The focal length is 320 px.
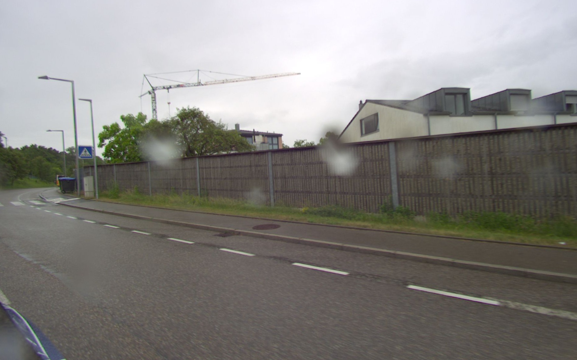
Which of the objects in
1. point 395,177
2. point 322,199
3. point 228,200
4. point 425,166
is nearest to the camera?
point 425,166

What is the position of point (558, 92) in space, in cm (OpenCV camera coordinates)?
(1778, -560, 2115)

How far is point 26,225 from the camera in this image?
1105cm

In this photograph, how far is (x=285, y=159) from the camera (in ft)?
39.5

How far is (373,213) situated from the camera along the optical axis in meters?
9.70

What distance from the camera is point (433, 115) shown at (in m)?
17.8

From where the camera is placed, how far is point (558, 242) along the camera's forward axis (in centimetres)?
603

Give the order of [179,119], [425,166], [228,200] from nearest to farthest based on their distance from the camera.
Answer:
1. [425,166]
2. [228,200]
3. [179,119]

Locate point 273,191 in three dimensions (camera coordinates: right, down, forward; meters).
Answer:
(-0.57, 0.44, 12.53)

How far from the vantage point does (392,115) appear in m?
20.2

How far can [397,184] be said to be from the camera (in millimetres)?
9334

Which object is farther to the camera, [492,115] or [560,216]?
[492,115]

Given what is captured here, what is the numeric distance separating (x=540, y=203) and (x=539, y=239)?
1.37 m

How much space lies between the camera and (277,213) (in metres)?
11.4

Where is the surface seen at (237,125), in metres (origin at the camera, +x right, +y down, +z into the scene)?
(-7.62, -7.92, 47.55)

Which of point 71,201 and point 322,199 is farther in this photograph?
point 71,201

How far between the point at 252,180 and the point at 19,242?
756 centimetres

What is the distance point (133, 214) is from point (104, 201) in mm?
8006

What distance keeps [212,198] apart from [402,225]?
29.8 ft

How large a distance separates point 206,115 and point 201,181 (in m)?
8.02

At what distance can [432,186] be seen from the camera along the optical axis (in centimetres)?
874

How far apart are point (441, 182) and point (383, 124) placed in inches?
531
